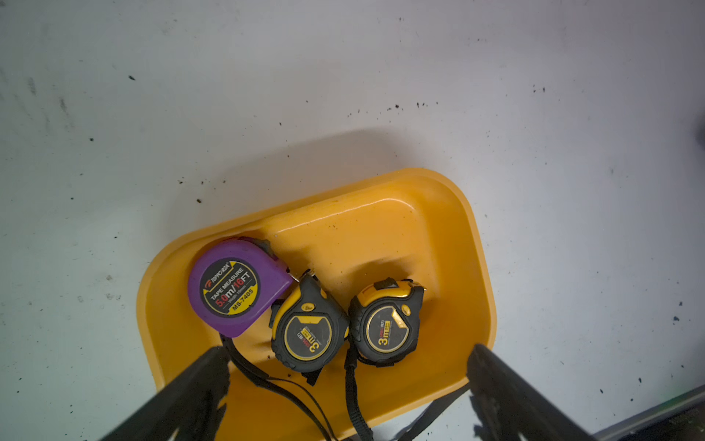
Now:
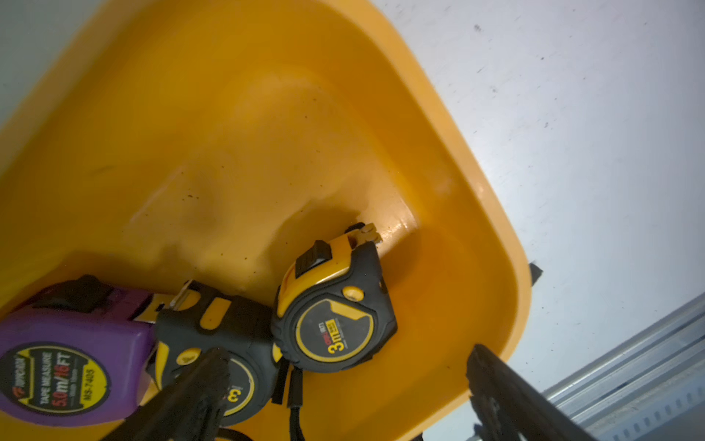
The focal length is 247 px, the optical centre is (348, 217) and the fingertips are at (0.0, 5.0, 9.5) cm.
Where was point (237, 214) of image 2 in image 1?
[350, 246]
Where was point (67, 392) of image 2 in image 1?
[228, 298]
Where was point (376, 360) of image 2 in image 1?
[395, 367]
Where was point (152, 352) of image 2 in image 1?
[283, 298]
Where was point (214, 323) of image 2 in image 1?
[325, 296]
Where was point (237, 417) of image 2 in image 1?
[307, 364]
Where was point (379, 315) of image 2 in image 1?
[411, 331]
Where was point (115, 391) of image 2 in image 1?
[252, 311]
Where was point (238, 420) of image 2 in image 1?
[306, 368]
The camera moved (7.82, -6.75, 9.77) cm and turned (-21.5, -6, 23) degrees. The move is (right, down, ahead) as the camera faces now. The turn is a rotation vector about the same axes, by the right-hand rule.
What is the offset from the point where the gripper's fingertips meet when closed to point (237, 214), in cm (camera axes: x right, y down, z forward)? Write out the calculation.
Match in image 1: (350, 246)
Lens distortion: small
Corrected for the turn = (350, 246) rotated by (21.5, 6, -23) degrees = (369, 145)
Parallax in x = 369 - 237 = 132 px
Pixels from centre = 369 - 348 = 21 px
Depth = (focal length · move right - pixels from centre · move ahead) / parallax = (247 · 7.82 - 21 · 9.77) / 132 = (1931.54 - 205.17) / 132 = 1726.37 / 132 = 13.1 cm
Right of the camera = (x - centre x) · depth / focal length = (237 - 348) · 13.1 / 247 = -5.9 cm
Down from the camera = (y - centre y) · depth / focal length = (214 - 217) · 13.1 / 247 = -0.2 cm
From the fingertips = (right, down, depth) - fingertips = (-5.9, -0.2, 13.1) - (0.0, 5.0, 9.5) = (-5.9, -5.2, 3.6) cm
Is that point where the fingertips would close? no
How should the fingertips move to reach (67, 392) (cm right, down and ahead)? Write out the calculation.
Match in image 1: (228, 298)
Lens distortion: small
Corrected for the turn = (228, 298) rotated by (21.5, 6, -23) degrees = (284, 234)
Parallax in x = 284 - 67 = 217 px
Pixels from centre = 284 - 348 = -64 px
Depth = (focal length · move right - pixels from centre · move ahead) / parallax = (247 · 7.82 - (-64) · 9.77) / 217 = (1931.54 - (-625.28)) / 217 = 2556.82 / 217 = 11.8 cm
Right of the camera ≈ -13.5 cm
Down from the camera ≈ 7.8 cm
From the fingertips = (right, down, depth) - fingertips = (-13.5, 7.8, 11.8) - (0.0, 5.0, 9.5) = (-13.5, 2.8, 2.3) cm
Is that point where the fingertips would close? no
